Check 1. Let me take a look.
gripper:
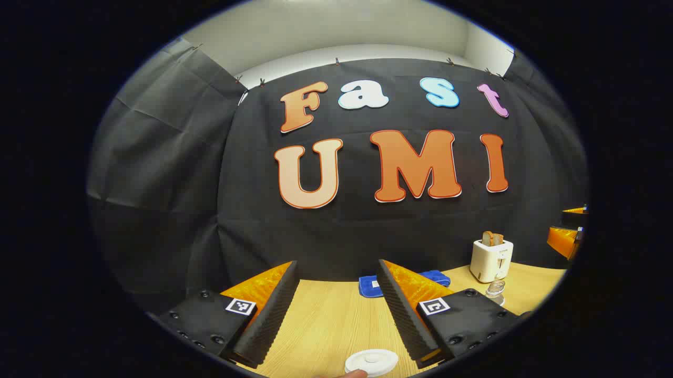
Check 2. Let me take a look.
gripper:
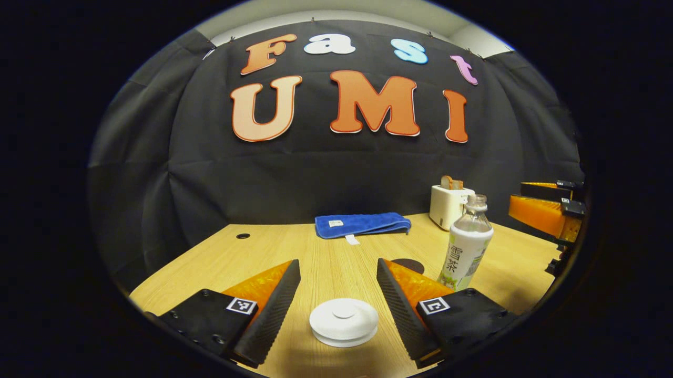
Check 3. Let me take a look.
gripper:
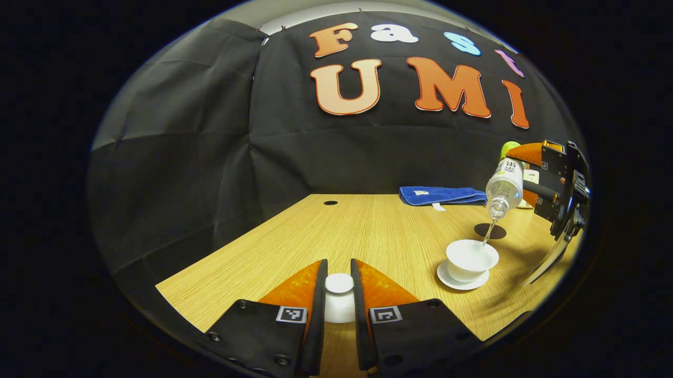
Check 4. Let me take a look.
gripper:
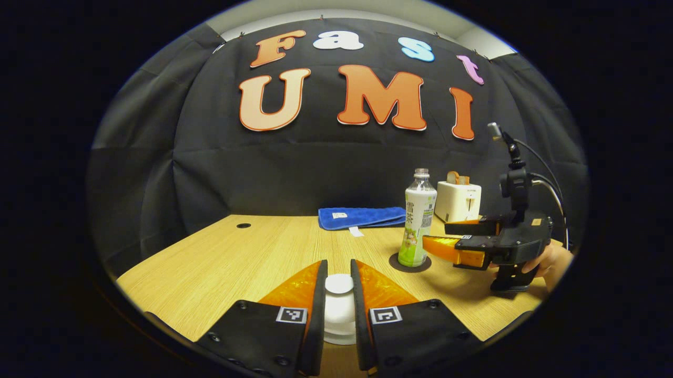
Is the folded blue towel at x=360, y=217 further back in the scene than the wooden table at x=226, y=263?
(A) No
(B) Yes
B
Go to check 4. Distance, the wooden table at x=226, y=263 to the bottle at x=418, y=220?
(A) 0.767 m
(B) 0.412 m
B
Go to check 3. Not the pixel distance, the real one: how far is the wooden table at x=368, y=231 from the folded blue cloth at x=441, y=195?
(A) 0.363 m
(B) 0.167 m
A
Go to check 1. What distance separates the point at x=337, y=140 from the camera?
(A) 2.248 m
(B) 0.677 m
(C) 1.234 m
B
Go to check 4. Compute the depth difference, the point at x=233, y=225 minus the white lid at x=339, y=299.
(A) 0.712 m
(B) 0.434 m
B
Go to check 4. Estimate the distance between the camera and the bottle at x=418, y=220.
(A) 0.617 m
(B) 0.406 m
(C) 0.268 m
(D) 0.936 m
C
